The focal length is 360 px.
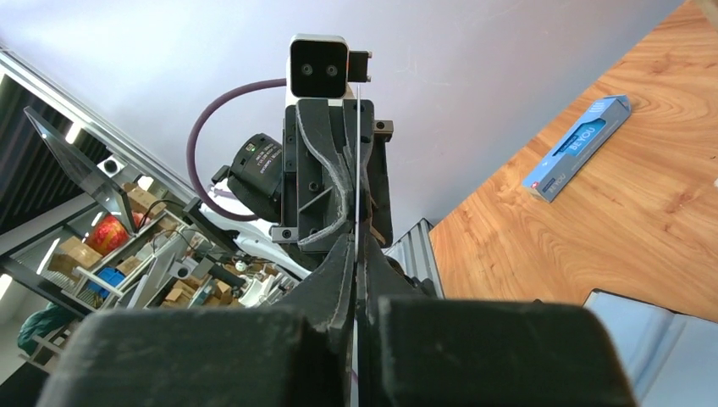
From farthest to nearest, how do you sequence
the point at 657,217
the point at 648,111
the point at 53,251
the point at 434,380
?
1. the point at 53,251
2. the point at 648,111
3. the point at 657,217
4. the point at 434,380

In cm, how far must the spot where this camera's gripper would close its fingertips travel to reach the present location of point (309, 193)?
8.6

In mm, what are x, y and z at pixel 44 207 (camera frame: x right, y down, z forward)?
(-2693, 51, 3113)

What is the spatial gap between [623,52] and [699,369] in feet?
1.874

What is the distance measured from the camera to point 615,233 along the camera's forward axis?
1.251 ft

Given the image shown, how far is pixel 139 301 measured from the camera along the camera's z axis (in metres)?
0.773

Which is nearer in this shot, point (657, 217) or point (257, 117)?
point (657, 217)

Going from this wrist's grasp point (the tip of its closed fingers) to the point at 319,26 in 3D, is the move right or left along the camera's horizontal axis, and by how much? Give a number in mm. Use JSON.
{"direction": "left", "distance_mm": 58}

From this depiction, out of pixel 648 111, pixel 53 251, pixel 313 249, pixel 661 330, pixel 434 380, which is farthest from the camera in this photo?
pixel 53 251

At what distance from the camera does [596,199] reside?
0.433 m

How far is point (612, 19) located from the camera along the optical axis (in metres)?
0.605

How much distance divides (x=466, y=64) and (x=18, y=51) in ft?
2.820

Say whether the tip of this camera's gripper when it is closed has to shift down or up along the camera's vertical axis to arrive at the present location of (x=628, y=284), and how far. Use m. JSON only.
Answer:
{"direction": "down", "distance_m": 0.059}

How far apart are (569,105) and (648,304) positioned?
16.50 inches

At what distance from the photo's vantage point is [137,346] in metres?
0.032

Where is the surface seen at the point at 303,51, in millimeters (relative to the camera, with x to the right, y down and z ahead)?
(-36, -106, 255)

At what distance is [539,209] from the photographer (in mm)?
506

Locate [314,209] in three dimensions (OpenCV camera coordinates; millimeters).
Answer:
(-25, 5, 224)

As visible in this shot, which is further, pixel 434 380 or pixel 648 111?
pixel 648 111

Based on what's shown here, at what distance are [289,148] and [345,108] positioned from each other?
0.153 ft

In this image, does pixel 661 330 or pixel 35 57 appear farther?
pixel 35 57

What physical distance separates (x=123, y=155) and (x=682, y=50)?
0.965 metres

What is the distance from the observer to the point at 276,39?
0.658 meters

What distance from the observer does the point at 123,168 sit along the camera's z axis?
2.468ft

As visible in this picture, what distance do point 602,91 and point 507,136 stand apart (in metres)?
0.167

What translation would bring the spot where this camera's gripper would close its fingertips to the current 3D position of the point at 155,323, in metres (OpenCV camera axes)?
(-0.012, -0.007, -0.116)

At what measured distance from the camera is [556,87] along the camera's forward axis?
65.1 cm
